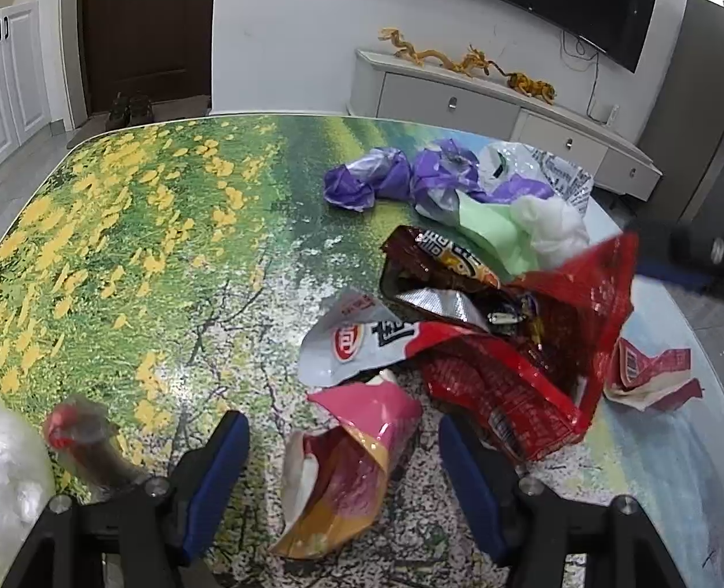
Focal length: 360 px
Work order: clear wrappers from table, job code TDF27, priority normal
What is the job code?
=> The job code is TDF27.
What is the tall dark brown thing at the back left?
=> Door
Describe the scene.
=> A gripper with two dark jaws reaches over a table covered in a colorful floral landscape print. Crumpled wrappers and bits of plastic are scattered on it. Behind it are a pale cabinet with golden figurines, part of a dark screen and a dark brown door.
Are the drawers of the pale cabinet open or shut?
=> The drawers are shut.
From the flower-print table near x=130, y=256, how far is point x=235, y=358?
=> 99 mm
